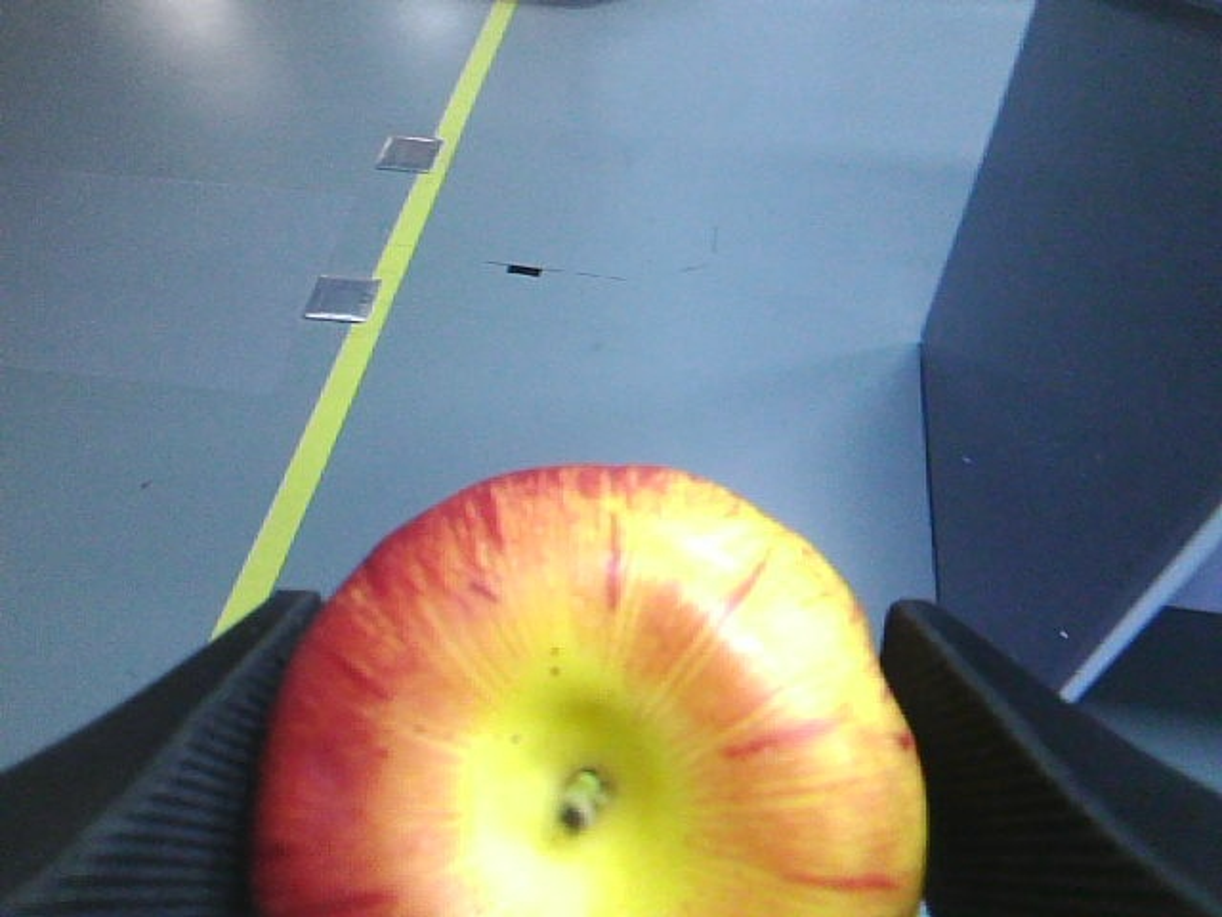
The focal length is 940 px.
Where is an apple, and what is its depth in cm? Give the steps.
Location: (592, 692)
Edges: (281, 691), (888, 691)
Size in pixels = 888 − 281 = 607 px
Physical size ≈ 6.8 cm
Depth = focal length × physical size / size in pixels = 940 × 6.8 / 607 = 10.5 cm
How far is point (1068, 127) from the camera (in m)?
1.007
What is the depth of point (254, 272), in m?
1.801
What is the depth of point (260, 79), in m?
2.219
